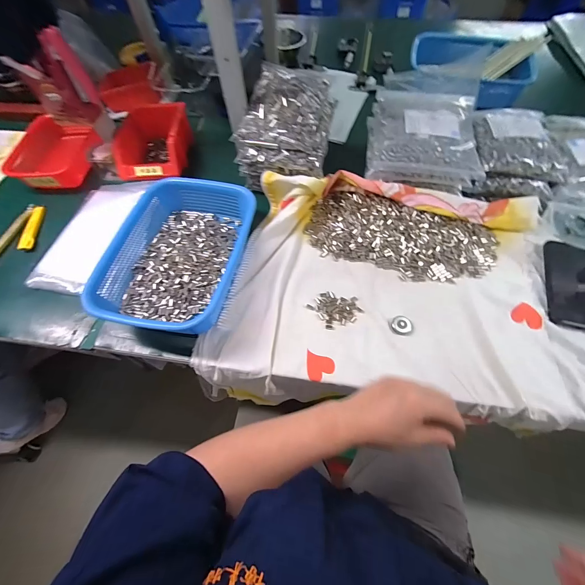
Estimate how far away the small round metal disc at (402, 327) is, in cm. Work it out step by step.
Endpoints: (389, 325), (413, 325)
Physical span: about 3.8 cm
Apparent span = 413 - 389 = 24 px
Focal length: about 290 px
Distance = focal length * physical span / apparent span = 290 * 3.8 / 24 = 45.9 cm
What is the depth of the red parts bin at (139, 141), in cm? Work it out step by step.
Endpoints: (112, 142), (192, 142)
Physical span: about 17.5 cm
Apparent span = 192 - 112 = 80 px
Distance = focal length * physical span / apparent span = 290 * 17.5 / 80 = 63.4 cm
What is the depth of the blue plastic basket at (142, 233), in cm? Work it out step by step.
Endpoints: (197, 179), (141, 327)
Physical span: about 27.0 cm
Apparent span = sqrt((197 - 141)^2 + (327 - 179)^2) = 158 px
Distance = focal length * physical span / apparent span = 290 * 27.0 / 158 = 49.6 cm
